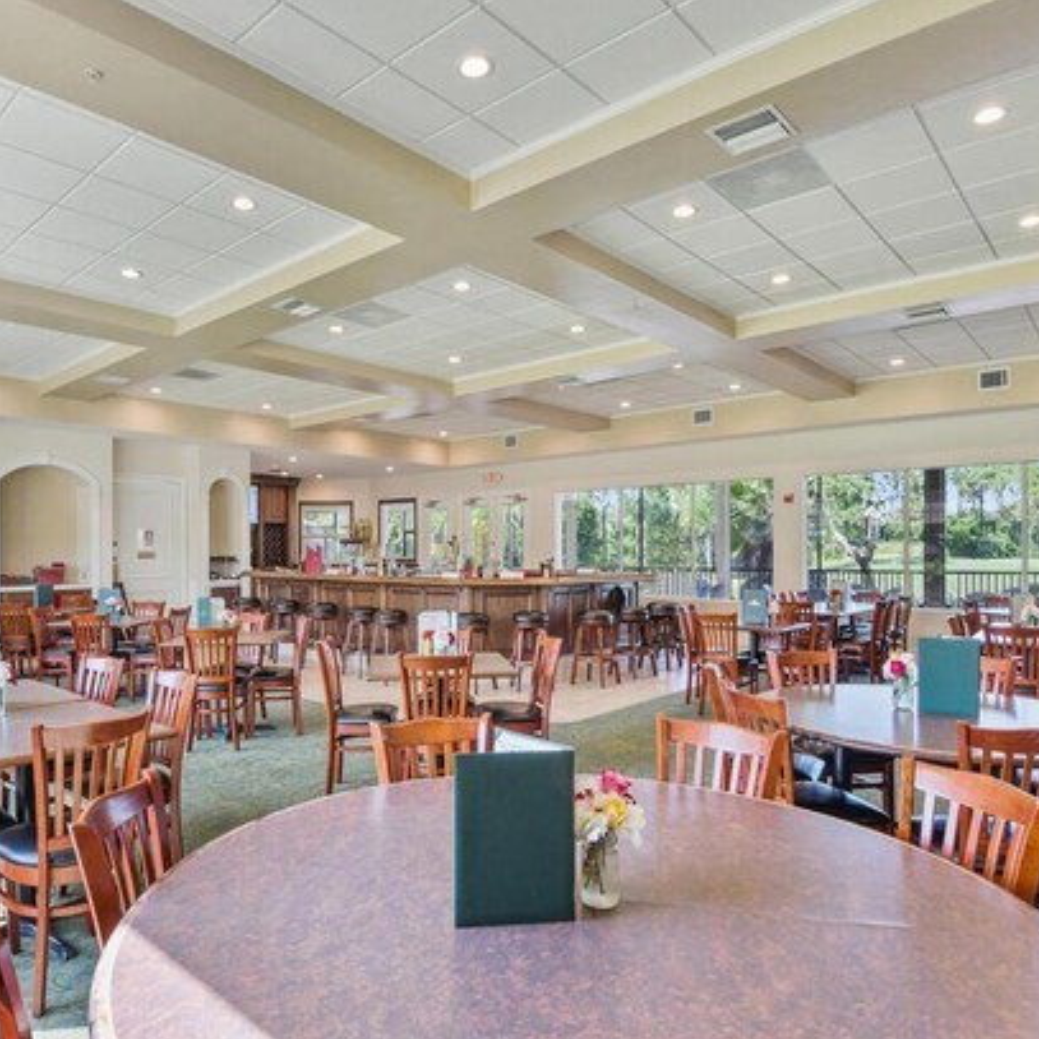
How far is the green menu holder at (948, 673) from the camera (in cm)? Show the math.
Edge pixels: (949, 636), (949, 718)
True size ≈ 34.6 cm
Size in the image = 718 - 636 = 82 px
Focal length ≈ 830 px
Distance from the camera = focal length · true size / size in the image = 830 · 34.6 / 82 = 350.2 cm
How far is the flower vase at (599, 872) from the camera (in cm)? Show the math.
Edge pixels: (595, 841), (601, 912)
True size ≈ 13.6 cm
Size in the image = √((601 - 595)² + (912 - 841)²) = 71 px
Distance from the camera = focal length · true size / size in the image = 830 · 13.6 / 71 = 159.0 cm
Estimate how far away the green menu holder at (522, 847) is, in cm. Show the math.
Edge pixels: (513, 747), (513, 925)
True size ≈ 32.4 cm
Size in the image = 925 - 747 = 178 px
Distance from the camera = focal length · true size / size in the image = 830 · 32.4 / 178 = 151.1 cm
